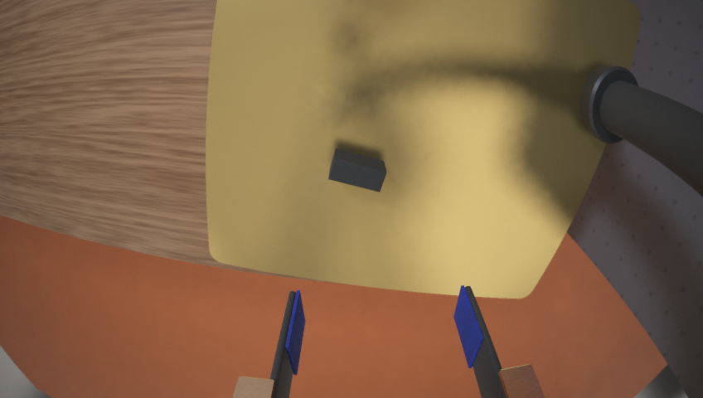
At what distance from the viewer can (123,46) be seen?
0.247 m

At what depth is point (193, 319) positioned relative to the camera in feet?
4.859

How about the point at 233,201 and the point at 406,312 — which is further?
the point at 406,312

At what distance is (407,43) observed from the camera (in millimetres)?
259

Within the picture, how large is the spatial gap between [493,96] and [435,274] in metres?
0.219

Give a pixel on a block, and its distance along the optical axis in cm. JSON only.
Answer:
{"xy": [357, 170], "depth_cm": 28.4}

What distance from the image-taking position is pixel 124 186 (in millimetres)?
323

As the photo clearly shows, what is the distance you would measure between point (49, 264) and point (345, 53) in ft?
7.297

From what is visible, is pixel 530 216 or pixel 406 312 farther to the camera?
pixel 406 312

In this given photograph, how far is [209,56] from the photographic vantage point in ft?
0.856

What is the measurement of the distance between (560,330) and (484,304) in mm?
736

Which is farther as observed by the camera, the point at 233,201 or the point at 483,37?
the point at 233,201

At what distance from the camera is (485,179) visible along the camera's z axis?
1.056 feet

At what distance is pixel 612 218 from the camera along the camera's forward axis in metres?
0.477

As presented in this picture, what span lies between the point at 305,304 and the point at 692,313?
4.540 feet

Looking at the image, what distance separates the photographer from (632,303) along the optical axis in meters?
0.391

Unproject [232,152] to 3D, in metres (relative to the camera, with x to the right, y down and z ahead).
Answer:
(-0.119, -0.047, 0.305)

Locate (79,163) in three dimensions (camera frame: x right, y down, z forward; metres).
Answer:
(-0.346, -0.045, 0.306)
